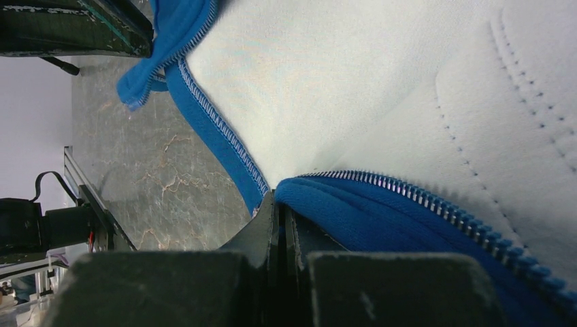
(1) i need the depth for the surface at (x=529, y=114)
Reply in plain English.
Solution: The camera is 88 millimetres from the surface at (x=529, y=114).
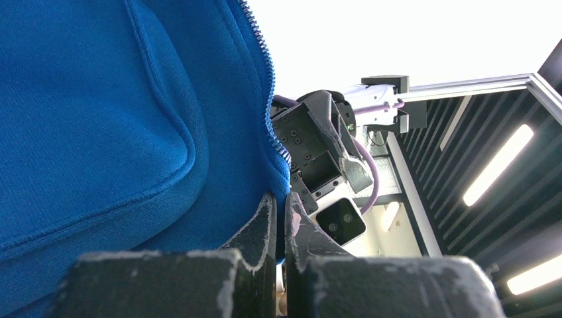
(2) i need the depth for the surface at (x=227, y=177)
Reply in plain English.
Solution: The camera is 153 millimetres from the surface at (x=227, y=177).
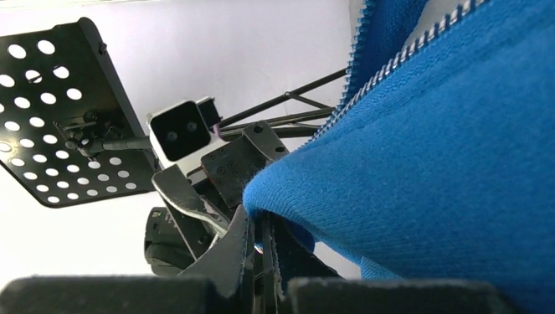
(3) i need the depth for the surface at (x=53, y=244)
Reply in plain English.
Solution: The camera is 814 millimetres from the surface at (x=53, y=244).
